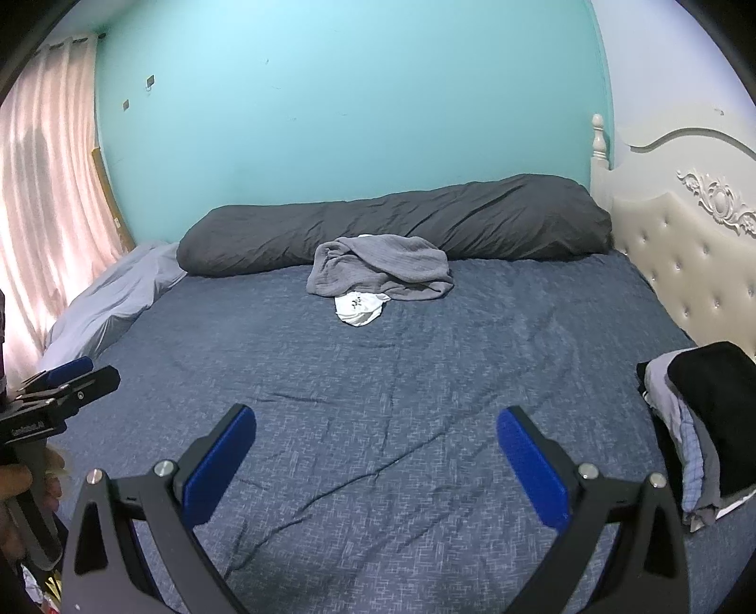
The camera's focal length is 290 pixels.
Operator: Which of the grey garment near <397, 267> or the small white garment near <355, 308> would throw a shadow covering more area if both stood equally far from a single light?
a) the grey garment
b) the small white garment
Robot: a
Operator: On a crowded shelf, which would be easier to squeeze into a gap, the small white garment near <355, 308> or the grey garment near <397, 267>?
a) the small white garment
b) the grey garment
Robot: a
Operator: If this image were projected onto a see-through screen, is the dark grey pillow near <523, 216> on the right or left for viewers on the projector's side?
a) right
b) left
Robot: a
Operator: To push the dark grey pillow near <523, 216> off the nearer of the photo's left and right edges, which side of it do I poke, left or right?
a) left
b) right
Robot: a
